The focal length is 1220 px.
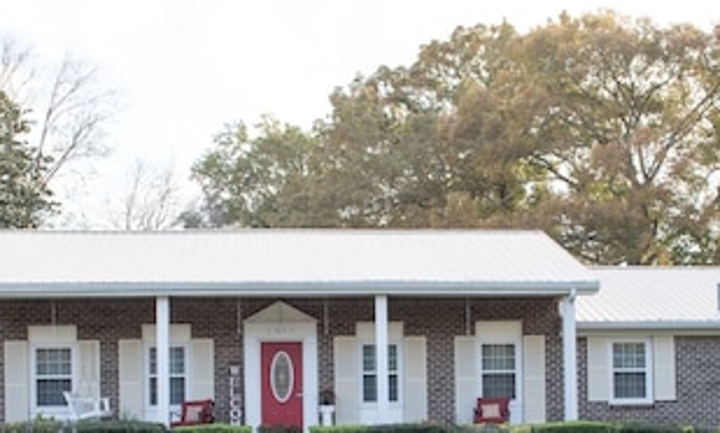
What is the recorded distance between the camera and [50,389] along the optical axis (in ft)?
78.7

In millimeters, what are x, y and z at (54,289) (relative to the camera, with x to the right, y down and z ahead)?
(-5321, 1293, 21576)

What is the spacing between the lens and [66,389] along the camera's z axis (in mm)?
23919

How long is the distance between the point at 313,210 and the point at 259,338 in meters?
15.9

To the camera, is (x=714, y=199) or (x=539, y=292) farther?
(x=714, y=199)

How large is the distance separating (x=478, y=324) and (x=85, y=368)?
778cm

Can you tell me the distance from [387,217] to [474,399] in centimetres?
1533

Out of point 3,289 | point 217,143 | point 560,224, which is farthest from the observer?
point 217,143

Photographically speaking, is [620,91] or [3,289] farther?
[620,91]

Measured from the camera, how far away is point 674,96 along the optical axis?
122 feet

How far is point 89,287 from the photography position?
21581 mm

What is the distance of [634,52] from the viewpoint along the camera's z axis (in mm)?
36037

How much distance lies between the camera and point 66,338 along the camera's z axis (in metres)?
24.0

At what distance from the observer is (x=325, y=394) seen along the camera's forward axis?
23217mm

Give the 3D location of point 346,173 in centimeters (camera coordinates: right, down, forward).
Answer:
(-43, -136, 3918)

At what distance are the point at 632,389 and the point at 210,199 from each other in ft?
106

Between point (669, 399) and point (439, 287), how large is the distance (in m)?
6.01

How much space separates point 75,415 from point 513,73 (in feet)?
64.8

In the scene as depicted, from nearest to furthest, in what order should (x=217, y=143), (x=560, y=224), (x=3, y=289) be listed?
(x=3, y=289)
(x=560, y=224)
(x=217, y=143)

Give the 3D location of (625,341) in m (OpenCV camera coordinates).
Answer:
(5.41, 2.53, 24.52)

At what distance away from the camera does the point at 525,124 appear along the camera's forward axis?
35756 mm

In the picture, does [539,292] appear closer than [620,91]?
Yes

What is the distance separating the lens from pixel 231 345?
2404cm
